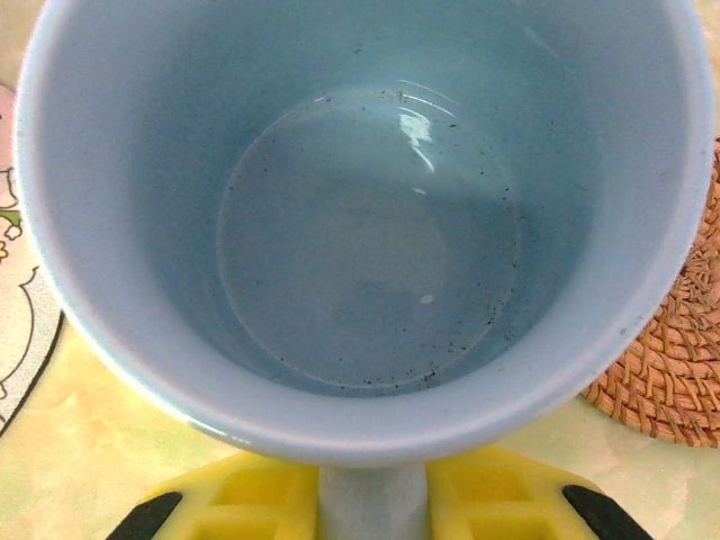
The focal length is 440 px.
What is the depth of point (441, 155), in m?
0.128
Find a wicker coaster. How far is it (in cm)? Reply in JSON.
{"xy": [660, 388], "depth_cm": 13.8}
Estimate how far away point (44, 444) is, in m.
0.135
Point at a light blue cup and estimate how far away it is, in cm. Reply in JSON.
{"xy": [358, 233], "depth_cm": 13.0}
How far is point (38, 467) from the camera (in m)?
0.133
